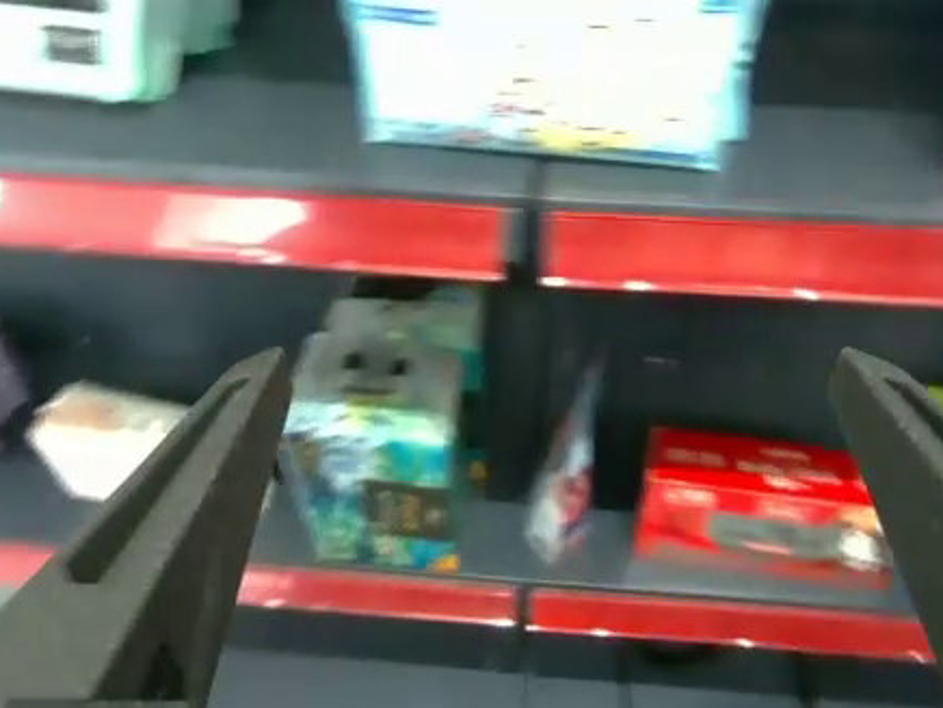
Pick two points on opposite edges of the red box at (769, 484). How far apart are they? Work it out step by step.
Actual span ≈ 11.1 cm
Opposite edges: (759, 558), (775, 442)
Span in pixels = sqrt((775 - 759)^2 + (558 - 442)^2) = 117 px
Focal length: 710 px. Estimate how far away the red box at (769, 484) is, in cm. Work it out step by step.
Distance = focal length * actual span / span in pixels = 710 * 11.1 / 117 = 67.4 cm
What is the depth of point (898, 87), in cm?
49.1
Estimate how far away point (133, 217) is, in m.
0.392
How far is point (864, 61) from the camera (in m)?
0.525
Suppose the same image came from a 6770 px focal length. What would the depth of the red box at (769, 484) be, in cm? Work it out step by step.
Distance = focal length * actual span / span in pixels = 6770 * 11.1 / 117 = 642.3 cm
